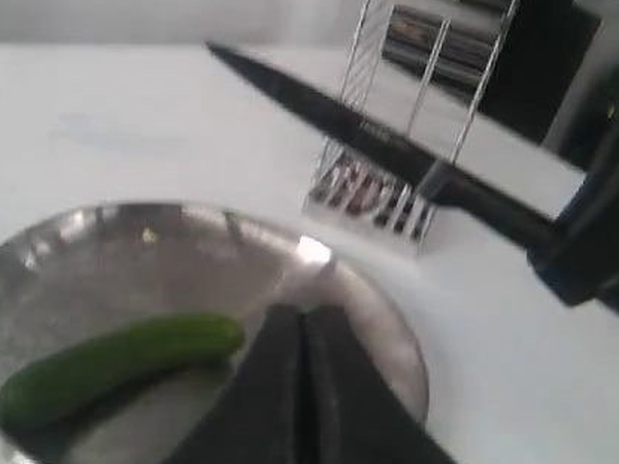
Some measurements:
[INFO] EE-frame vertical error the chilli at pixel (111, 364) (m; positive means down): 0.147
[INFO] depth at the chilli at pixel (111, 364) (m): 0.361
[INFO] the chilli at pixel (111, 364) left-right relation to gripper: left
